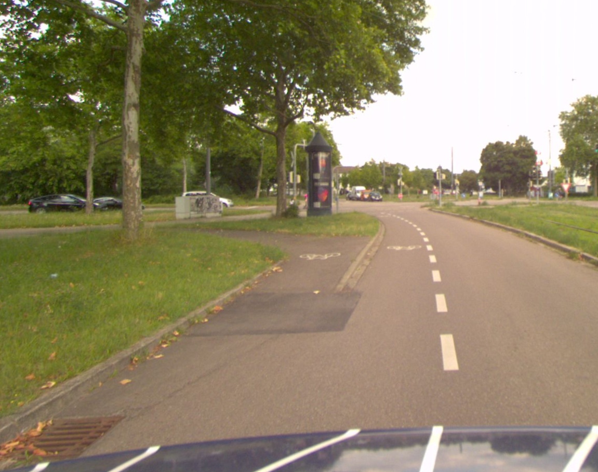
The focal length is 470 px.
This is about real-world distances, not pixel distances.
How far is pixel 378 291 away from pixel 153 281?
11.9ft

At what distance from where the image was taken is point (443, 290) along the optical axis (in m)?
7.61

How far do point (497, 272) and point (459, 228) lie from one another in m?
10.5

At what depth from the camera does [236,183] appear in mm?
71243

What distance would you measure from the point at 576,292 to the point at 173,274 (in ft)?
22.6

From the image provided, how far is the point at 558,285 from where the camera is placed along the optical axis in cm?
698

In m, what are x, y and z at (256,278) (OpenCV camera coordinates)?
(-0.60, 0.74, 9.09)

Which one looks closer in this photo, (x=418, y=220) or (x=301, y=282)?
(x=301, y=282)

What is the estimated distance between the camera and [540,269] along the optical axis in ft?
27.7

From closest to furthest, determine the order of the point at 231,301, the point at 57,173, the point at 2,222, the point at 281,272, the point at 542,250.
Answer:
the point at 231,301 < the point at 281,272 < the point at 542,250 < the point at 2,222 < the point at 57,173

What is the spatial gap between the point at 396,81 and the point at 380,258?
10691mm

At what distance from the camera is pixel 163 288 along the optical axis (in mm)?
8075

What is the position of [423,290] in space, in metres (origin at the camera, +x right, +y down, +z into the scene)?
(2.08, 0.92, 7.68)

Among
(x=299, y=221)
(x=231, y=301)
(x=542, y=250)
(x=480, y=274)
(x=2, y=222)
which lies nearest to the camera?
(x=231, y=301)

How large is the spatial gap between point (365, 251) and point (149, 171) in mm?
54451

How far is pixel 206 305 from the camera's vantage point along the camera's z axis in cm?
727

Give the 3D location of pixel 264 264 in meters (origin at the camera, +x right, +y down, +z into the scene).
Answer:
(-0.54, 0.54, 10.13)

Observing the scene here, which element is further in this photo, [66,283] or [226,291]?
[66,283]

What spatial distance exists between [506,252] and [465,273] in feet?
9.97

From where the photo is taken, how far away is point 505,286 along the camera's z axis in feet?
24.3

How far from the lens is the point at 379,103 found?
17.7m

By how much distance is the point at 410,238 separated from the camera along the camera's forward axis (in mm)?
15204
